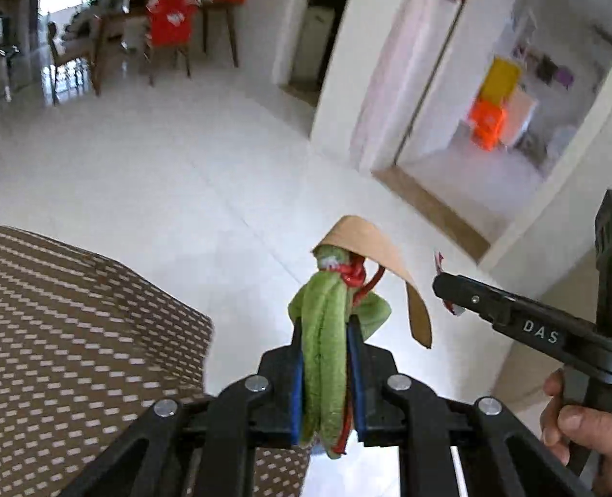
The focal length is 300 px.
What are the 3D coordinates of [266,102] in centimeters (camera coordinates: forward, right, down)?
(253.6, -38.8, -135.7)

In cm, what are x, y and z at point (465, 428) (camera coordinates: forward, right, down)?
(6.0, 4.1, 4.8)

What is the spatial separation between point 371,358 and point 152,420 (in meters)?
0.070

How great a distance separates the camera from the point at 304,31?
2622mm

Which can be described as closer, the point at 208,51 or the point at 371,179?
the point at 371,179

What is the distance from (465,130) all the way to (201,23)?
3.905 m

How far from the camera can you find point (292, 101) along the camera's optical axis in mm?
2674

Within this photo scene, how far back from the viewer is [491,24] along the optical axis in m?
1.569

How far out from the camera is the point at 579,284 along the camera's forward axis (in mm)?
1015

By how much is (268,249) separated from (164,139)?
4.060ft

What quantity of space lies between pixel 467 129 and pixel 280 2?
8.934 ft

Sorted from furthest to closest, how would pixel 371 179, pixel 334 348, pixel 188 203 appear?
pixel 371 179 → pixel 188 203 → pixel 334 348

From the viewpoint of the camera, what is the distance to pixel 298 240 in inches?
57.04

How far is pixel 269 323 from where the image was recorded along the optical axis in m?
1.130

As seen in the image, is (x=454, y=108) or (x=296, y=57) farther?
(x=296, y=57)

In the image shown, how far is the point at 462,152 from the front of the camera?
283.7cm

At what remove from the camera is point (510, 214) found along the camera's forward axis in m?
2.193

